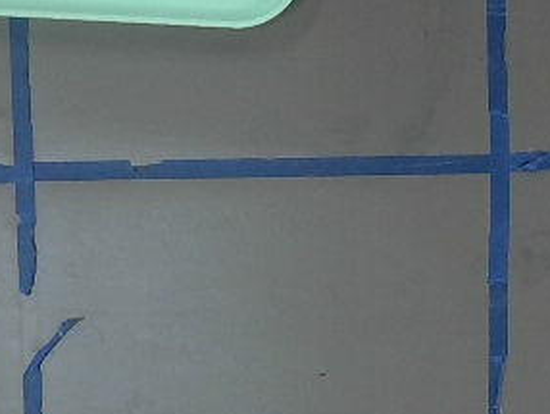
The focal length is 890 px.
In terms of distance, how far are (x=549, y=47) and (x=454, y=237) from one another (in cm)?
10.9

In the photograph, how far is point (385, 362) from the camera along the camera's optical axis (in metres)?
0.47

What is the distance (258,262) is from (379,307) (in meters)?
0.07

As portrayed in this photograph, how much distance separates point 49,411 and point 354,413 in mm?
159

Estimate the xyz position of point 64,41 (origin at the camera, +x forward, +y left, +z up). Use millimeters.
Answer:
(463, 105, 84)

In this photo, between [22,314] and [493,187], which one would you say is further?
[22,314]

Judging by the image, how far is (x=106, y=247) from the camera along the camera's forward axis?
0.47 meters

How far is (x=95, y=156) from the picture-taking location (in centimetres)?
46.8

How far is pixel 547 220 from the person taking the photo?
449mm

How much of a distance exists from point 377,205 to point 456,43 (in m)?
0.09

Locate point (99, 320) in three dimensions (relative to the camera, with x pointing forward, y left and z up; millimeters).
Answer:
(476, 90, -58)

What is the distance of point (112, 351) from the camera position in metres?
0.48

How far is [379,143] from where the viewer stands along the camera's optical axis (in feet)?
1.49

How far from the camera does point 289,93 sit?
0.46 metres

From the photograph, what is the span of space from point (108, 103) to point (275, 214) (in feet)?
0.33

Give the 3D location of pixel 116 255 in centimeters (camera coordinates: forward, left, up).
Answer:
(47.2, 8.1, -2.5)

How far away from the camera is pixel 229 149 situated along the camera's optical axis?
1.513 ft

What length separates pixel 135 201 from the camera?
0.47 meters

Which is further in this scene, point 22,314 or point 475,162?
point 22,314

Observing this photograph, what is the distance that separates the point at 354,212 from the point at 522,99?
0.340ft
